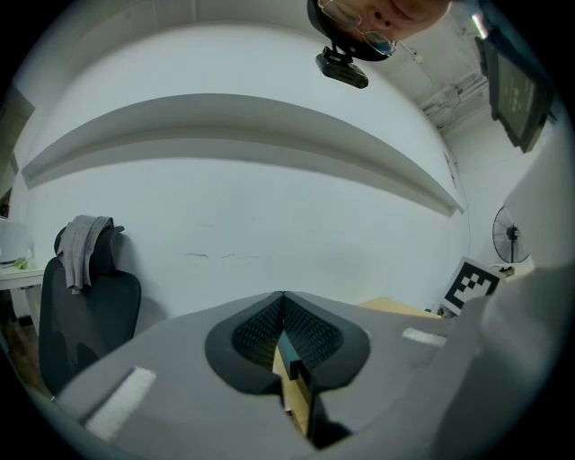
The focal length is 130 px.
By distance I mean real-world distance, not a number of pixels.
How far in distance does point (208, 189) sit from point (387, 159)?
2.877 feet

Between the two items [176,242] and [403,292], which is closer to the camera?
[176,242]

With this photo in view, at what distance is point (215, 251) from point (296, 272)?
29.6cm

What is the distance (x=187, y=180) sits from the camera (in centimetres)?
40.4

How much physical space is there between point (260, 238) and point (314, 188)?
0.959ft

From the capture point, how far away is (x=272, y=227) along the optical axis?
475 mm

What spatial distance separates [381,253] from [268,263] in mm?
578

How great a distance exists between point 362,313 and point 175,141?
0.713 metres

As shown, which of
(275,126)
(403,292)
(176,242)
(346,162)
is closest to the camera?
(176,242)

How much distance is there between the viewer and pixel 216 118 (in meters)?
0.392

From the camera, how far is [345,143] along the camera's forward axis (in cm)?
53.4

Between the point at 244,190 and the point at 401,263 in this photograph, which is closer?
the point at 244,190

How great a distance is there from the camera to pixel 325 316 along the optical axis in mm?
70

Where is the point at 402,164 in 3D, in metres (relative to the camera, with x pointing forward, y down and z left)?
(0.612, -0.380, -0.680)

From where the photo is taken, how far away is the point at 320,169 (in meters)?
0.552

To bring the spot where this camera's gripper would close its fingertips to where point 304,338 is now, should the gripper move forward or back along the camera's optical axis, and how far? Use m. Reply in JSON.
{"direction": "back", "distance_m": 0.031}

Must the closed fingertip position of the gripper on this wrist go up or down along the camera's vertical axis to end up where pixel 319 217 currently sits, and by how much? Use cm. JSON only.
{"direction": "up", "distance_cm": 9.8}

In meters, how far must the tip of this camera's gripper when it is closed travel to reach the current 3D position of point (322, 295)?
0.466

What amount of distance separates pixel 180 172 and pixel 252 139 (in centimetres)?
30.4

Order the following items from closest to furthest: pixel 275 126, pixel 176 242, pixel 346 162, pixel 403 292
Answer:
1. pixel 176 242
2. pixel 275 126
3. pixel 346 162
4. pixel 403 292

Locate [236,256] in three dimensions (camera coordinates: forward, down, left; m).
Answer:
(0.432, 0.092, 0.167)

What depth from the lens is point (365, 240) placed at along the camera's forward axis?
0.589 m

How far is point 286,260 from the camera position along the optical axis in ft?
1.564

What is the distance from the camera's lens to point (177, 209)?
388 millimetres

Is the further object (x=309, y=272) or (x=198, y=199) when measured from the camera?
(x=309, y=272)

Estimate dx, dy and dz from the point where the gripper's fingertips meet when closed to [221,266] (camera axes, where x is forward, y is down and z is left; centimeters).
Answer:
(30.5, 7.1, 22.4)

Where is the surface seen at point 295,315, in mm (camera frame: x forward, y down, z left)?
(89, 64, -6)
